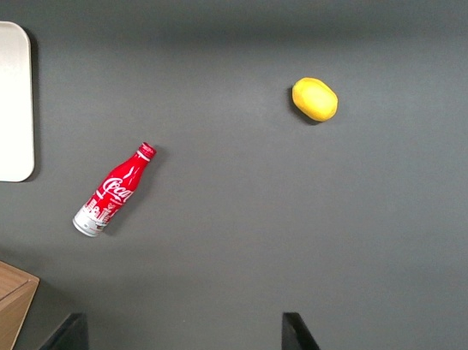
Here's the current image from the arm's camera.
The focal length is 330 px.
> What's the depth to the bottle, in cm?
Around 54.7 centimeters
> Sanity check: how long is the bottle really, in cm?
Around 19.1 centimeters
> Looking at this photo, what's the depth of the red cap, in cm?
Around 56.2 centimeters
> Any idea how wide the bottle is, in cm?
Around 4.9 centimeters
